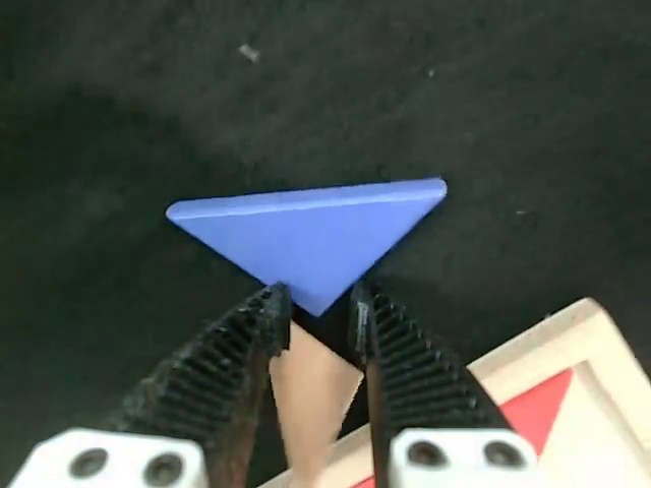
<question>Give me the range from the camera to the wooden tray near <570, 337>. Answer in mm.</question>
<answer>122</answer>
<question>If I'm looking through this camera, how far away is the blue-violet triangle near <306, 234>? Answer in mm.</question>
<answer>113</answer>
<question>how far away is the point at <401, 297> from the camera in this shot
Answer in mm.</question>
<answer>125</answer>
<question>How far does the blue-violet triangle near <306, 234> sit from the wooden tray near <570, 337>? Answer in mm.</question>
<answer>74</answer>
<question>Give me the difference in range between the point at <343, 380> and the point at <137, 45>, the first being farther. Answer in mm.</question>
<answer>29</answer>
